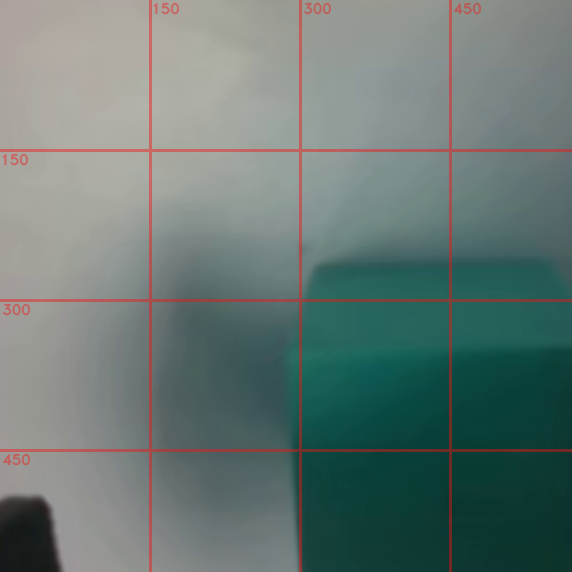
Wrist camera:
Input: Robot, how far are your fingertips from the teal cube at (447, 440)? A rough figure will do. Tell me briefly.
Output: I'd put it at 1 inch.
